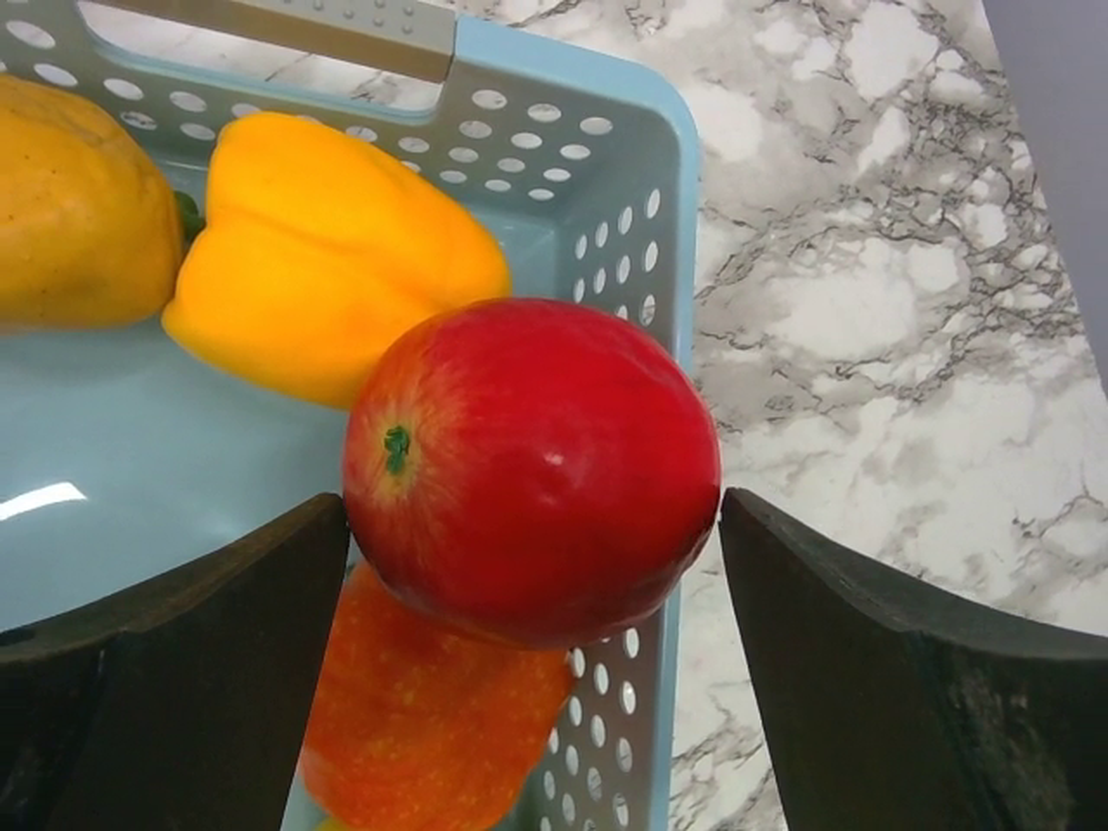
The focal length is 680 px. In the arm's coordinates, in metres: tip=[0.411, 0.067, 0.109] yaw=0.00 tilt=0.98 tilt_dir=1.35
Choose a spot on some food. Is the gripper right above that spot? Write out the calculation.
Food: pixel (532, 454)
Spot straight below the gripper: (530, 509)
Gap right in the picture: about -0.009 m
Gap up in the picture: about 0.011 m
Picture right, in the arm's axes = (cos(yaw), sin(yaw)) = (cos(0.00), sin(0.00)) = (1.000, 0.000)
Picture up, in the arm's axes = (-sin(yaw), cos(yaw)) = (0.000, 1.000)
Move = gap right * picture right + gap up * picture up = -0.009 * (1.000, 0.000) + 0.011 * (0.000, 1.000) = (-0.009, 0.011) m
New position = tip + move = (0.411, 0.067) + (-0.009, 0.011) = (0.402, 0.078) m
Length of the move = sqrt((-0.009)^2 + 0.011^2) = 0.014 m
Lined up (within 0.02 m)? 0.014 < 0.02, so yes
